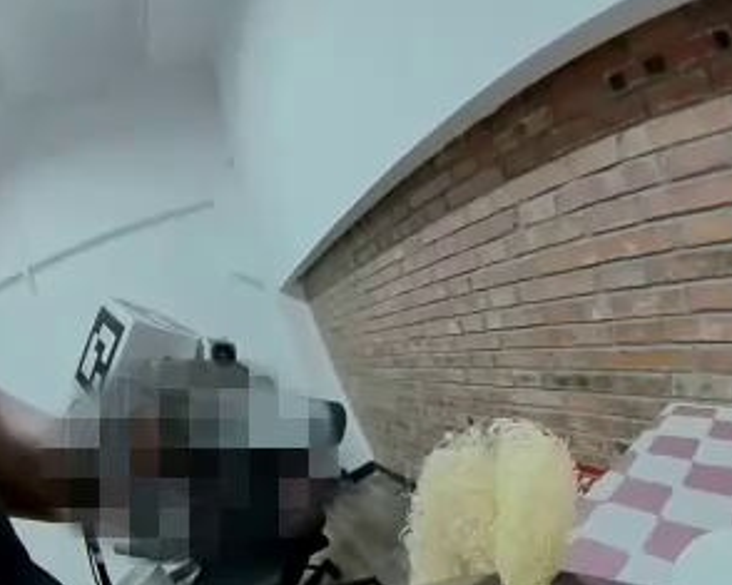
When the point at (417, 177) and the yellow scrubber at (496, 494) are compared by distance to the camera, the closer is the yellow scrubber at (496, 494).
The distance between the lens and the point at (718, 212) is 0.43 m.
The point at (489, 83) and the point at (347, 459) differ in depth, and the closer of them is the point at (489, 83).
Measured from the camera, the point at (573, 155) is 0.67 m away.
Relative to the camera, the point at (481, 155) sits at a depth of 0.91 m.
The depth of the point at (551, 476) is 0.08 m.
